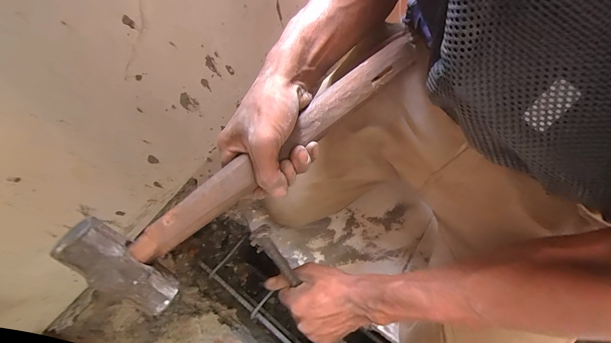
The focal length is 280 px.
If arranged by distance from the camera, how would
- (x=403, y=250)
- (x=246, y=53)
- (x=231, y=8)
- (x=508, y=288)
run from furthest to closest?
(x=403, y=250) → (x=246, y=53) → (x=231, y=8) → (x=508, y=288)

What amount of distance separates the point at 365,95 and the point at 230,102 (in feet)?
0.906

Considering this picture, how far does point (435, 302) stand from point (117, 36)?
42.2cm

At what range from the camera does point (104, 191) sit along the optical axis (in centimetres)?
36.8

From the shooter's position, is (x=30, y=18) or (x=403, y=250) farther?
(x=403, y=250)

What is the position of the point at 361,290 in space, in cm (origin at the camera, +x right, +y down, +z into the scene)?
(6.7, 14.2, 33.0)

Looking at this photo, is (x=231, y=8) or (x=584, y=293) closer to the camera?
(x=584, y=293)

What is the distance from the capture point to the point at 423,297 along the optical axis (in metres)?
0.286

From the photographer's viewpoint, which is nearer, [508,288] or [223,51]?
[508,288]

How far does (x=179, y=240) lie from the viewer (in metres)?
0.250

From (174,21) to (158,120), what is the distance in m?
0.130

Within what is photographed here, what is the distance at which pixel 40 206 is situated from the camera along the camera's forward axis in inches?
12.09

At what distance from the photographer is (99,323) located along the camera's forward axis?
1.652ft

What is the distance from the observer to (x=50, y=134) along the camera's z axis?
0.281 metres

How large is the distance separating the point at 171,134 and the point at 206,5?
184mm

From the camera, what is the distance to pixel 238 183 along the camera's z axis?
0.259 metres

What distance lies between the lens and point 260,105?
0.245 meters

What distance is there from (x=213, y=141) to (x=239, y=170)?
0.271m

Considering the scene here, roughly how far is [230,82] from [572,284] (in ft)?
1.564

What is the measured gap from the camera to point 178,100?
0.394 m

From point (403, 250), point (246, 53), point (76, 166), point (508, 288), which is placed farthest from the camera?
point (403, 250)

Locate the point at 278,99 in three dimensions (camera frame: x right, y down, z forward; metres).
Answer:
(-0.024, -0.064, 0.245)

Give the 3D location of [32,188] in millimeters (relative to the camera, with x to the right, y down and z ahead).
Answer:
(-288, 18, 291)
